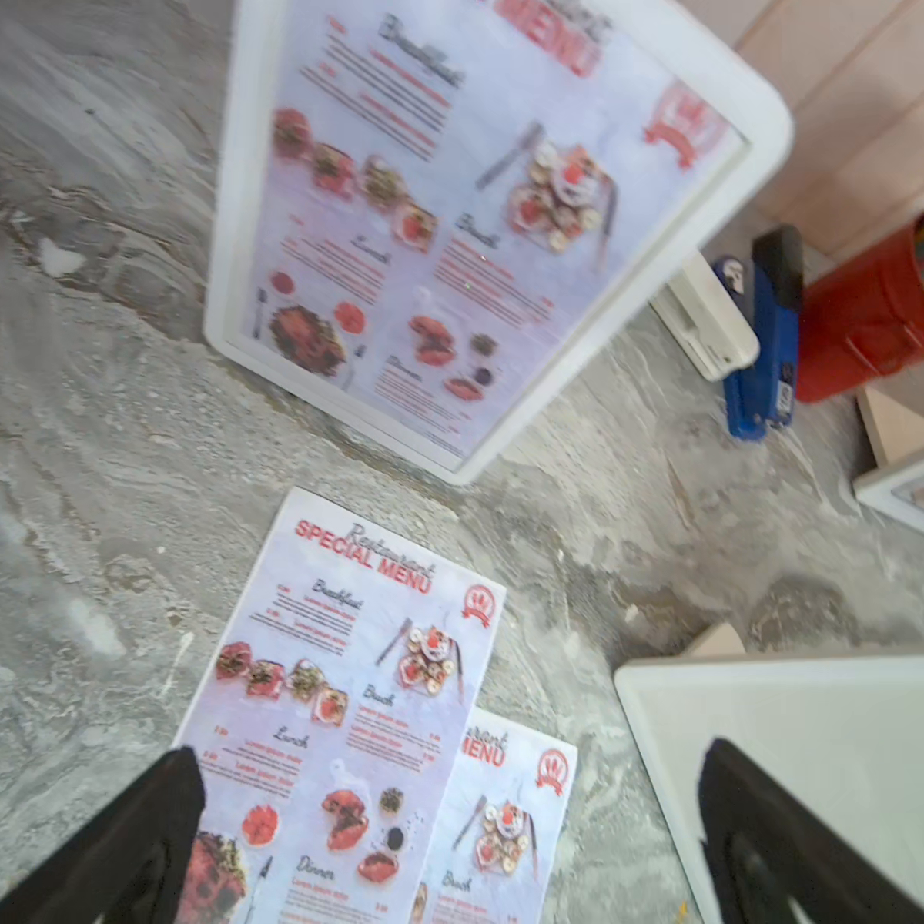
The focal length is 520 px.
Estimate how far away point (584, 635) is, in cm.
32.4
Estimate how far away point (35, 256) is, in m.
0.27
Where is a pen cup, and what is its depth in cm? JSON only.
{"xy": [873, 325], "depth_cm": 36.1}
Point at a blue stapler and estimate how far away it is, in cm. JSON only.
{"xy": [761, 386], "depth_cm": 38.6}
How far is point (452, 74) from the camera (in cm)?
16.2
